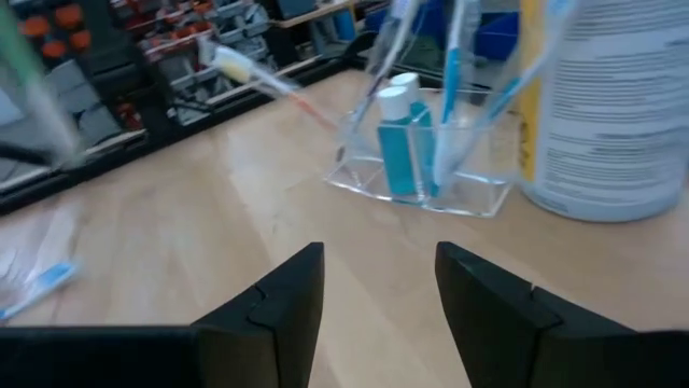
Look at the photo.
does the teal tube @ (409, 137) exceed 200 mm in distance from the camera yes
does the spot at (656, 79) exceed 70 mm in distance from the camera yes
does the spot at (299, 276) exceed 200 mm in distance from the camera no
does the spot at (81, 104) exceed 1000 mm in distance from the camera yes
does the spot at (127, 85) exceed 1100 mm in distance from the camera no
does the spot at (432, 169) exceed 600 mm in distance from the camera no
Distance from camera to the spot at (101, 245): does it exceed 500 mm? no
